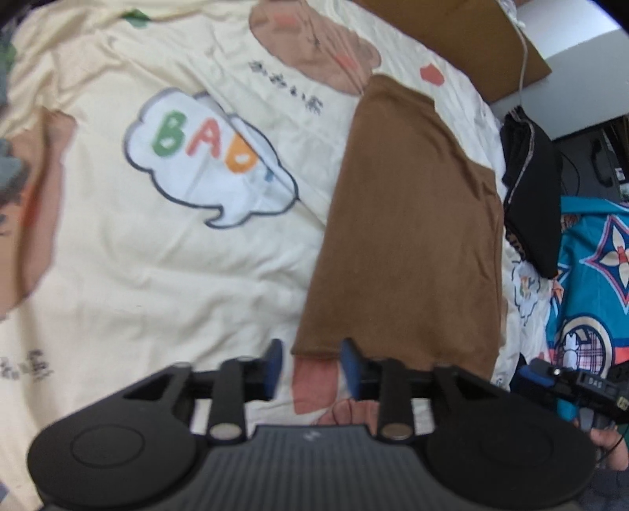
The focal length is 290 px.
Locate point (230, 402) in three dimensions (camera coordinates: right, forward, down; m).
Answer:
(-0.022, 0.072, 0.034)

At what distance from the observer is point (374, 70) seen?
13.48 inches

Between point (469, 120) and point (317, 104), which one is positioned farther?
point (469, 120)

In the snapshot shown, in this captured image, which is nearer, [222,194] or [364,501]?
[364,501]

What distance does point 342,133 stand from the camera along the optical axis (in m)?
0.298

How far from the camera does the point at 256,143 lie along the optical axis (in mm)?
246

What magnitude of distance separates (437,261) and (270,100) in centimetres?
25.4

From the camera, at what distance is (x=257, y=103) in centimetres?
25.2

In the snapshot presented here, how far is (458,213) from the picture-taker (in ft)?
1.137

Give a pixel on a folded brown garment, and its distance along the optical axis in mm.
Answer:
[413, 235], 299 mm

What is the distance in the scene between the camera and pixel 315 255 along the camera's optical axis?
258mm

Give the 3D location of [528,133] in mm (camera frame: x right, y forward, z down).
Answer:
(415, 389, -276)

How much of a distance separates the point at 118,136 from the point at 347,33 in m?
0.364

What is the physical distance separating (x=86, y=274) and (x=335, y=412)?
9.84 inches

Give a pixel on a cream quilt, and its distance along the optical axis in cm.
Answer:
[177, 275], 20.6 cm

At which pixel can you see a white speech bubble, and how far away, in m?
[208,157], 0.226 m

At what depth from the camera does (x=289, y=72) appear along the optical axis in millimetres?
277

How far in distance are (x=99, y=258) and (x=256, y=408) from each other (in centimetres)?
18.0

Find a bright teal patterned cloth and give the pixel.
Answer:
(590,295)

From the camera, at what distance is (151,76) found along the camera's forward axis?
0.665ft

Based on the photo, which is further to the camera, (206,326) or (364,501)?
(206,326)
